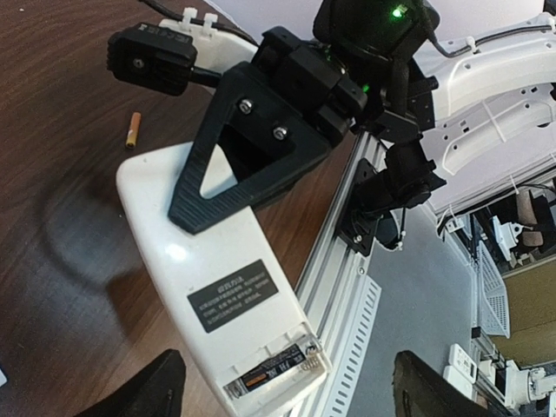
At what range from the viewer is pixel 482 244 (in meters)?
0.913

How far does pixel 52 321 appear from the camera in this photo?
17.2cm

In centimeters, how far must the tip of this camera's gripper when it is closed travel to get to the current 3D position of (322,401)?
25.3

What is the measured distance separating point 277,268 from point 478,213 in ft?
3.744

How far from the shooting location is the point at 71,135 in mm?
233

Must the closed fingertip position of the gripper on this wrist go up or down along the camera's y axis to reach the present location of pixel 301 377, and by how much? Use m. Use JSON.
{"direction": "down", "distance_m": 0.021}

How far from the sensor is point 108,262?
219mm

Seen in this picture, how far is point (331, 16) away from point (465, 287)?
720 mm

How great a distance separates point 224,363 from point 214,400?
0.550ft

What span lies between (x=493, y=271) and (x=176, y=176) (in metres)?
1.172

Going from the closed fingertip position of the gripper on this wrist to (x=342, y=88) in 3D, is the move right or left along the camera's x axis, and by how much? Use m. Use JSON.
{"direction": "right", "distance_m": 0.027}

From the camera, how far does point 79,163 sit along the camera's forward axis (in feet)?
0.758

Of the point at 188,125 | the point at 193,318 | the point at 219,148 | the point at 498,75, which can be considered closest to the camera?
the point at 193,318

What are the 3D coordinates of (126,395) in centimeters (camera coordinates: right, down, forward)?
(-4.2, 4.8, 6.0)

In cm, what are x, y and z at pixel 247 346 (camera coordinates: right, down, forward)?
(-1.5, 5.2, 11.0)

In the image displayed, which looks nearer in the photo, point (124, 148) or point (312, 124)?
point (312, 124)

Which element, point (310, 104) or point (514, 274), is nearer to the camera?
point (310, 104)

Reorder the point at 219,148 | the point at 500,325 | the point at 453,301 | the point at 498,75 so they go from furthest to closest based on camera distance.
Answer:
the point at 500,325 > the point at 453,301 > the point at 498,75 > the point at 219,148

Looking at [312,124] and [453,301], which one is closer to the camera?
[312,124]

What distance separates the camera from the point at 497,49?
187 millimetres

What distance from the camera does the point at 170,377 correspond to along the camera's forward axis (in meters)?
0.082

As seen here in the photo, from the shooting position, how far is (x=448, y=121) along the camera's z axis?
31.9 centimetres

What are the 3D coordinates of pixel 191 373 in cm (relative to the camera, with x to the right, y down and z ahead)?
(-8.3, 13.8, 22.5)

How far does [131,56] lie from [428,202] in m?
0.686

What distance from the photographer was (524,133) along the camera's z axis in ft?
1.508

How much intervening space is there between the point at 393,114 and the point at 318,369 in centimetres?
18.5

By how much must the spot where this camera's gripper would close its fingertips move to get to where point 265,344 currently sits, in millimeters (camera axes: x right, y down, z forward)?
(-9, 0, 20)
